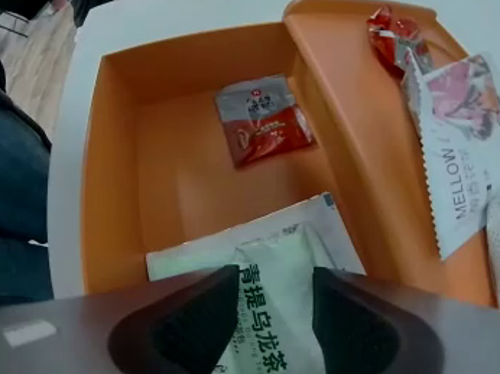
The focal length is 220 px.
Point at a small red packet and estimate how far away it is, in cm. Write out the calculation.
Location: (263, 120)
Edge pixels: (224, 128), (296, 107)
Size in the image = √((296 - 224)² + (128 - 107)²) = 75 px
Actual size ≈ 5.7 cm
Depth = focal length · actual size / size in the image = 220 · 5.7 / 75 = 16.7 cm
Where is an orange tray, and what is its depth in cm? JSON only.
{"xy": [161, 185], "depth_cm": 13.5}
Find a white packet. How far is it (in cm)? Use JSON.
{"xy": [460, 106], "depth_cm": 9.0}
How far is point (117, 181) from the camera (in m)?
0.108
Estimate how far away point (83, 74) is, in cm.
17.2
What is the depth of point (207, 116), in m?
0.157
